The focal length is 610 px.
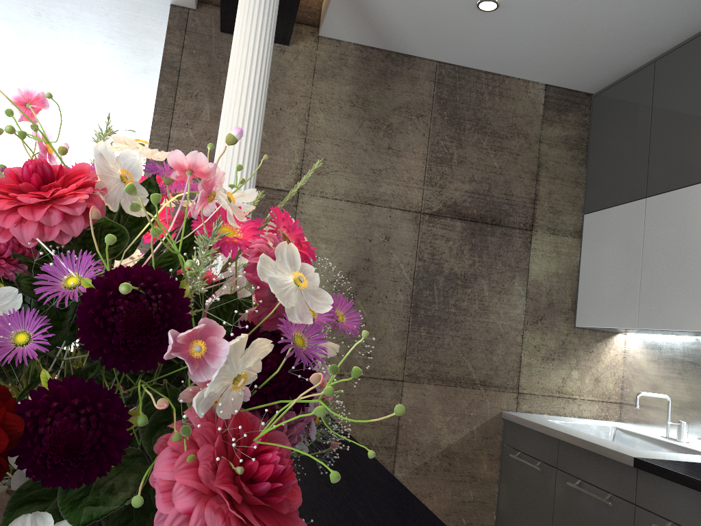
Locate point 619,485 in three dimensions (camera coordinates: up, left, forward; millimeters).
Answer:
(-947, -1148, 2587)

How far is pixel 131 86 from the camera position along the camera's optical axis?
15.9ft

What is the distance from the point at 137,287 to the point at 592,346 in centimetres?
385

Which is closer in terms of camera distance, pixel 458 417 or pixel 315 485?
pixel 315 485

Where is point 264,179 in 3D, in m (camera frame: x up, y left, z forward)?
(0.48, 0.49, 3.49)

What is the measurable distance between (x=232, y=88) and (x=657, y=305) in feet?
7.71

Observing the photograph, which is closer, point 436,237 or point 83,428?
point 83,428

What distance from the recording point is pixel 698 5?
9.43 ft

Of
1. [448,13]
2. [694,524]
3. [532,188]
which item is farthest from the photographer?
[532,188]

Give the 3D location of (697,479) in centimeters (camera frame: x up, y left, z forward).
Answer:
(-77, -124, 216)

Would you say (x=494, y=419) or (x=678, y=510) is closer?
(x=678, y=510)

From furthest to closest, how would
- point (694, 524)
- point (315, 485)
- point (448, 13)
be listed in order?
point (448, 13) > point (694, 524) > point (315, 485)

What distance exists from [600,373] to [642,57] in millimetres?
1903

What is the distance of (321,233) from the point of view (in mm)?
3531

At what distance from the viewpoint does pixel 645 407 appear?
3620mm

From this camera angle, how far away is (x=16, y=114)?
19.7 ft

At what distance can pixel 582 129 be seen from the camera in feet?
12.9

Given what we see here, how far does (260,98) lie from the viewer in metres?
2.27

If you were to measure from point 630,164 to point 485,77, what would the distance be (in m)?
1.03

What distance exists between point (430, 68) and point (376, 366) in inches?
72.9

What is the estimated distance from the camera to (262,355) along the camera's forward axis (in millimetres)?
443

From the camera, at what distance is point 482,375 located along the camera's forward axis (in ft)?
12.0

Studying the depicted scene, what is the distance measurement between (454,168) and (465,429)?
5.18ft
